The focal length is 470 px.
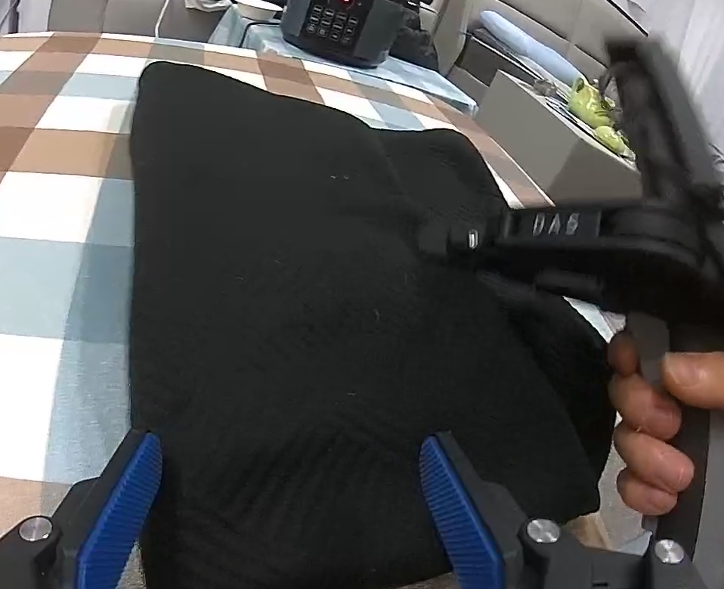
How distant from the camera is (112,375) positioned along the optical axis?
17.7 centimetres

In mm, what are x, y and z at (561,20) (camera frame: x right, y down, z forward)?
(1607, -2083, 2927)

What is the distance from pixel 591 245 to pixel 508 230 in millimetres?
46

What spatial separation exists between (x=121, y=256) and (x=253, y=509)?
16.4 centimetres

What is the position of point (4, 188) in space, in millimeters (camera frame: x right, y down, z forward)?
(-219, -70, 224)

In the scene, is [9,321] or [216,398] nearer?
[216,398]

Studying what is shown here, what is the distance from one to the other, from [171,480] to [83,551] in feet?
0.205

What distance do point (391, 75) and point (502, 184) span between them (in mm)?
768

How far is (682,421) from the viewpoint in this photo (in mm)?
157

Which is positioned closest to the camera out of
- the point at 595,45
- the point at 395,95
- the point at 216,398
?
the point at 216,398

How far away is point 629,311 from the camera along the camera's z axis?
0.181 meters

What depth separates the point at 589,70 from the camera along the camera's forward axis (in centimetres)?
323.1

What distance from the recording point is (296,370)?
162mm

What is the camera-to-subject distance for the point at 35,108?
0.298 metres

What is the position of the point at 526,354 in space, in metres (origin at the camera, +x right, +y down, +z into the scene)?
(0.085, 0.030, 0.229)

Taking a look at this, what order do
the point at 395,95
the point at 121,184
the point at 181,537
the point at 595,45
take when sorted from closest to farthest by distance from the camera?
the point at 181,537
the point at 121,184
the point at 395,95
the point at 595,45

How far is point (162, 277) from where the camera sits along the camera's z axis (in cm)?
17.8

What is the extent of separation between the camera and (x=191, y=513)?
116 millimetres

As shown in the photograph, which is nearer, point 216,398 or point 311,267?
point 216,398

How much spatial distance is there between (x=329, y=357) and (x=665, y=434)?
143 mm

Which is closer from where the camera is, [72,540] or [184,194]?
[72,540]

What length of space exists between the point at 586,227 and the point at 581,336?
4.11 inches

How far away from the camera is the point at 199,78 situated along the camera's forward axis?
0.334m
